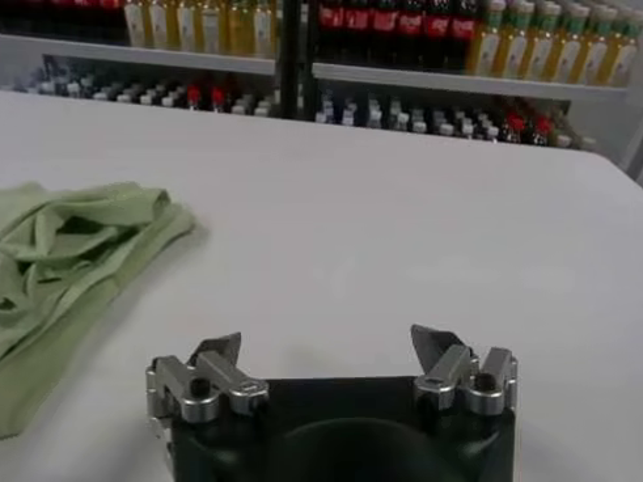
Checking: how far is the point at (189, 341) from my camera right now in inches? Leave out the unit. 10.6
From this vantage point, how far off is the point at (292, 139) in inches? Leave out the unit. 21.2
closer to camera: the point at (489, 39) or the point at (639, 377)? point at (639, 377)
